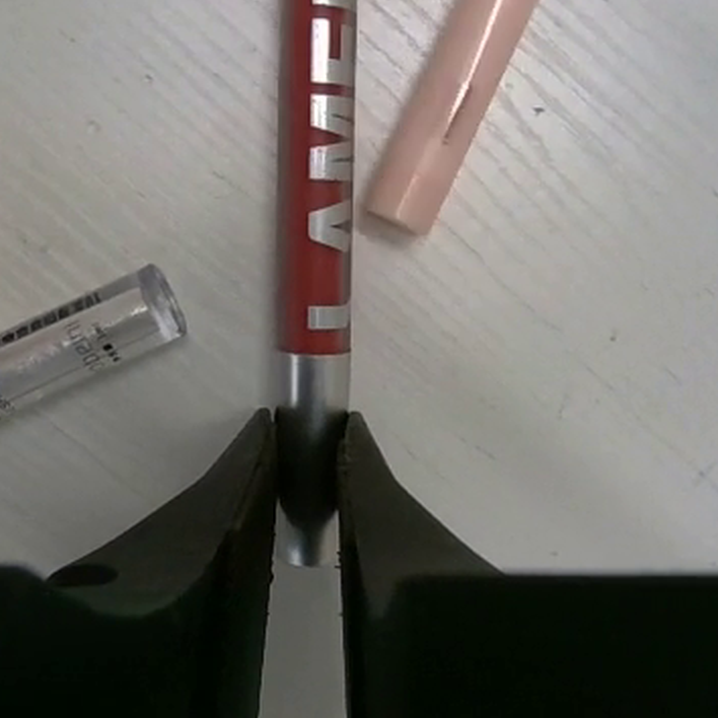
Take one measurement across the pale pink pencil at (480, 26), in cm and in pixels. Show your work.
Real size: about 1.4 cm
Edge pixels: (450, 12), (518, 44)
Size in the image = sqrt((518 - 450)^2 + (44 - 12)^2) = 75 px
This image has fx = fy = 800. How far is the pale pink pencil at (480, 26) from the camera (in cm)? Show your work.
Depth = focal length * real size / size in the image = 800 * 1.4 / 75 = 14.9 cm
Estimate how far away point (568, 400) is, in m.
0.15
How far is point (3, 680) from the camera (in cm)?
3.7
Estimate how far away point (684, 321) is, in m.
0.15
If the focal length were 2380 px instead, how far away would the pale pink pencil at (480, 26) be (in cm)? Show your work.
Depth = focal length * real size / size in the image = 2380 * 1.4 / 75 = 44.4 cm
